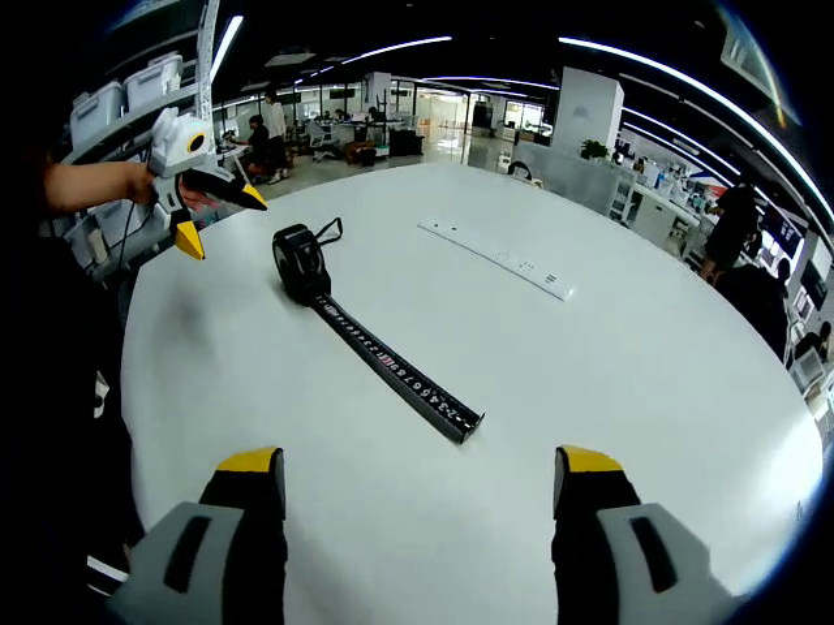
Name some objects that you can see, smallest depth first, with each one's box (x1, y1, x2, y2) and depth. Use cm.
black tape measure: [272, 219, 483, 443]; 28.2 cm
white plastic strip: [418, 221, 575, 301]; 38.3 cm
green potted plant: [580, 139, 609, 160]; 223.8 cm
office chair: [308, 121, 336, 161]; 404.3 cm

